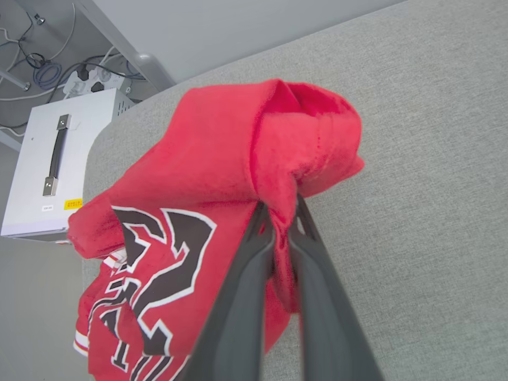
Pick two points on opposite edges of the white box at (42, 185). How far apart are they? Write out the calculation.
True span ≈ 36.3 cm
Edges: (16, 237), (89, 94)
Span in the image = √((89 - 16)² + (237 - 94)²) = 161 px
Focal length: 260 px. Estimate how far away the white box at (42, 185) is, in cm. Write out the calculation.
Distance from the camera = focal length · true span / span in the image = 260 · 36.3 / 161 = 58.6 cm
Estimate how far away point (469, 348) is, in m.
0.183
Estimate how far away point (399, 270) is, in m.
0.205
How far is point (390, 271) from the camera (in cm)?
20.6
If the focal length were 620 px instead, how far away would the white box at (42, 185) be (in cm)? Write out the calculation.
Distance from the camera = focal length · true span / span in the image = 620 · 36.3 / 161 = 139.8 cm
